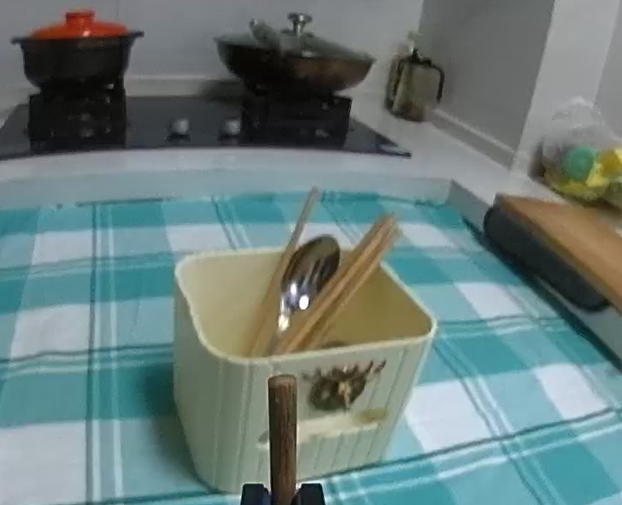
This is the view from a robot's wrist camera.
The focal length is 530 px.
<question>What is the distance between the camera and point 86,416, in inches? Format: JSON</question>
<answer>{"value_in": 14.9}</answer>
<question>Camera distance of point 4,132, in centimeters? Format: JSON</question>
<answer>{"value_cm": 82.7}</answer>
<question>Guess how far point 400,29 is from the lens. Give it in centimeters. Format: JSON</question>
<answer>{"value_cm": 135.0}</answer>
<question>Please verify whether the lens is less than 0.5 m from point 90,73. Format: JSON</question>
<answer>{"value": false}</answer>
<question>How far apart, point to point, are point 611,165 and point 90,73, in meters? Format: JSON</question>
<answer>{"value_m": 0.951}</answer>
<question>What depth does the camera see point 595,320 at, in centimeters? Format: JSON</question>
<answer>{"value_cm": 61.1}</answer>
